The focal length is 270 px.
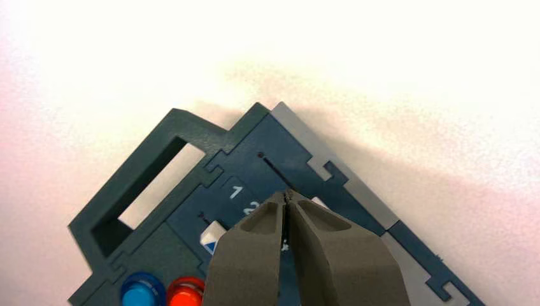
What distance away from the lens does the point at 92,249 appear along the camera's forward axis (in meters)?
0.19

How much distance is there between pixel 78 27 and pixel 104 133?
114 millimetres

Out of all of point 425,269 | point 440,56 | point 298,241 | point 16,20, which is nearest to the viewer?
point 298,241

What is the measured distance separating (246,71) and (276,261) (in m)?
0.21

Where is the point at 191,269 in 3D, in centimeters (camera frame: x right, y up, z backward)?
(-5.2, -7.9, -18.2)

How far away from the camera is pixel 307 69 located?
250 mm

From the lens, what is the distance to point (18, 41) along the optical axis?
290 millimetres

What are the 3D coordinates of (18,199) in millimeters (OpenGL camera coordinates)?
(-281, -54, -301)

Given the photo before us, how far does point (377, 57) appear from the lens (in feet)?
0.79

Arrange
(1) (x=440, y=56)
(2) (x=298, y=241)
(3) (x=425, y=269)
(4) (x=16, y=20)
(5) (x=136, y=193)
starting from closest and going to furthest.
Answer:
(2) (x=298, y=241) < (3) (x=425, y=269) < (5) (x=136, y=193) < (1) (x=440, y=56) < (4) (x=16, y=20)

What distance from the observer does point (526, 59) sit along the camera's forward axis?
22.5cm

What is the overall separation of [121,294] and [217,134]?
131 mm

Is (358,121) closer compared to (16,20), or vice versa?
(358,121)

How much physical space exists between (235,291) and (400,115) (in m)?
0.22

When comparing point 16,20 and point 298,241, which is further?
point 16,20

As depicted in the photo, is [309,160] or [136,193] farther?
[136,193]

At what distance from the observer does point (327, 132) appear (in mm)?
250

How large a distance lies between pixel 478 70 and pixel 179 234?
0.28m

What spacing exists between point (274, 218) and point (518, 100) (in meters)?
0.25

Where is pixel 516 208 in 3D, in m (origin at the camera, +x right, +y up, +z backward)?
(0.214, -0.049, -0.232)

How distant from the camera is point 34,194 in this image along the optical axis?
11.72 inches

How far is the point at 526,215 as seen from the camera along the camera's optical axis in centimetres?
23.1

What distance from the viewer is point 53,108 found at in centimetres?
28.8
